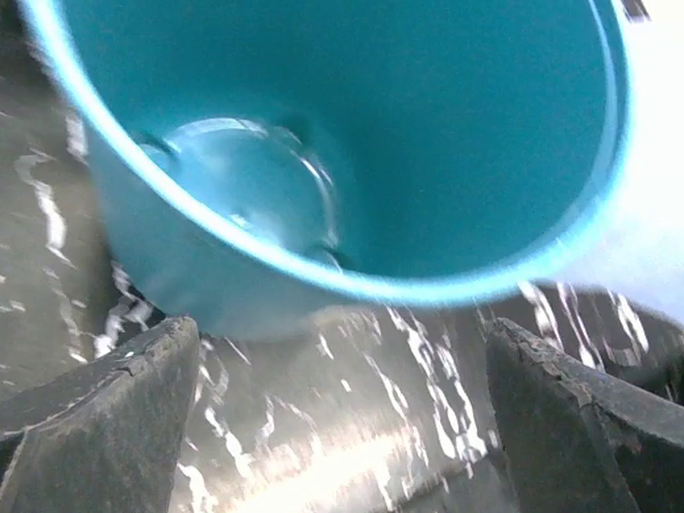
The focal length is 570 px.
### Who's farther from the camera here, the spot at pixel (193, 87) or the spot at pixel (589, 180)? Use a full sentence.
Out of the spot at pixel (193, 87) and the spot at pixel (589, 180), the one further from the camera is the spot at pixel (193, 87).

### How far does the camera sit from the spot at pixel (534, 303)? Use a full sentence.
The spot at pixel (534, 303) appears at a camera distance of 540 millimeters.

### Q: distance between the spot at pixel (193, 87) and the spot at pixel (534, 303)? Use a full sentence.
The real-world distance between the spot at pixel (193, 87) and the spot at pixel (534, 303) is approximately 359 millimeters.

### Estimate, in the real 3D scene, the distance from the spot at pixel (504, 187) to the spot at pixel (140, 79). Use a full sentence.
The spot at pixel (504, 187) and the spot at pixel (140, 79) sit about 242 millimeters from each other.

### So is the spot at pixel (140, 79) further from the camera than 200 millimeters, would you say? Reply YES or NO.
YES

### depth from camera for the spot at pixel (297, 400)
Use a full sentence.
The spot at pixel (297, 400) is at a depth of 434 millimeters.

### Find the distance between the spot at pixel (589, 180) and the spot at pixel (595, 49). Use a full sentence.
The straight-line distance between the spot at pixel (589, 180) and the spot at pixel (595, 49) is 69 millimeters.

